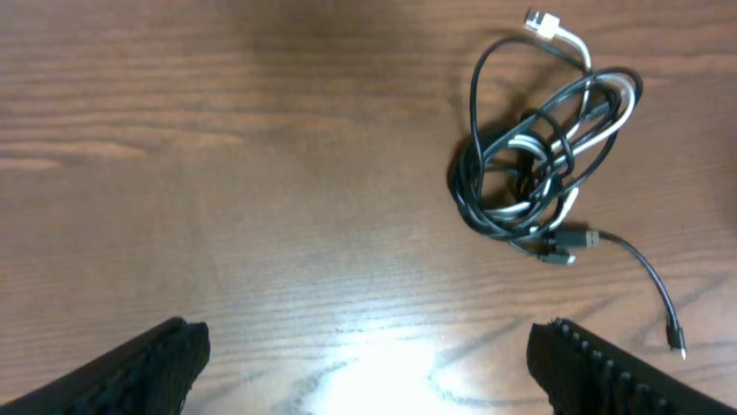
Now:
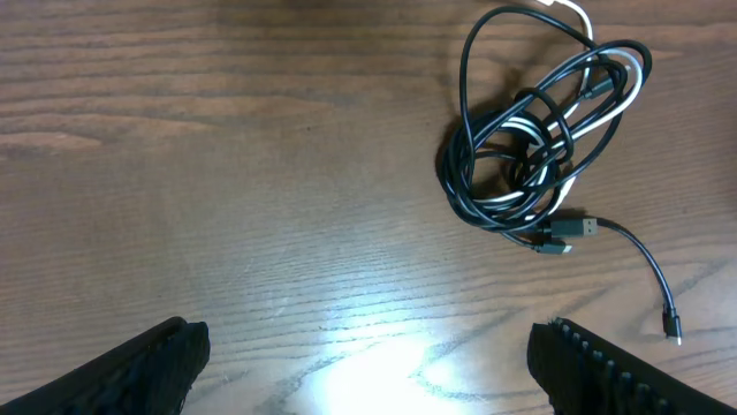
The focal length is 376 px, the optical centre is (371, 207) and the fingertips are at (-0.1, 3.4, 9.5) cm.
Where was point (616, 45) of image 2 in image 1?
[611, 71]
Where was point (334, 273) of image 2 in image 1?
[351, 277]
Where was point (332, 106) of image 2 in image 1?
[353, 123]
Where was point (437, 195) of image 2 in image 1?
[449, 206]
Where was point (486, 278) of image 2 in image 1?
[494, 286]
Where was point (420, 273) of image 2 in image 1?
[432, 280]
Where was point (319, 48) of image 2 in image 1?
[342, 72]
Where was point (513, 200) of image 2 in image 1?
[519, 210]
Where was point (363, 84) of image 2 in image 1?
[381, 104]
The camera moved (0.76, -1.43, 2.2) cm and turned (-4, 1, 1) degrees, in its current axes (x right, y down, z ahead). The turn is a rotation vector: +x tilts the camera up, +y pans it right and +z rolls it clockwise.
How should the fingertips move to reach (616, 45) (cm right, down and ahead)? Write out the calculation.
In image 1: (611, 71)
Lens distortion: small
Without the rotation = (611, 71) rotated by (4, -1, -1) degrees = (606, 38)
Shift in x = 606 - 616 = -10 px
Pixels from centre = 606 - 371 = 235 px
Depth = (focal length * move right - pixels from centre * move ahead) / shift = (376 * 0.76 - 235 * 2.2) / (-10) = (285.76 - 517) / (-10) = -231.24 / (-10) = 23.1 cm
Right of the camera ≈ 15.3 cm
Down from the camera ≈ -10.1 cm
From the fingertips = (right, down, depth) - fingertips = (15.3, -10.1, 23.1) - (-0.1, 3.4, 9.5) = (15.4, -13.5, 13.6) cm
Between the fingers? no
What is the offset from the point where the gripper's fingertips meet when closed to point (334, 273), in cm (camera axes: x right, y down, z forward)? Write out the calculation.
In image 1: (351, 277)
Lens distortion: small
Without the rotation = (351, 277) rotated by (4, -1, -1) degrees = (346, 251)
Shift in y = 251 - 273 = -22 px
Pixels from centre = 251 - 207 = 44 px
Depth = (focal length * move down - pixels from centre * move ahead) / shift = (376 * (-1.43) - 44 * 2.2) / (-22) = (-537.68 - 96.8) / (-22) = -634.48 / (-22) = 28.8 cm
Right of the camera = (x - centre x) * depth / focal length = (334 - 371) * 28.8 / 376 = -2.8 cm
Down from the camera = (y - centre y) * depth / focal length = (273 - 207) * 28.8 / 376 = 5.1 cm
From the fingertips = (right, down, depth) - fingertips = (-2.8, 5.1, 28.8) - (-0.1, 3.4, 9.5) = (-2.7, 1.7, 19.3) cm
Between the fingers? no
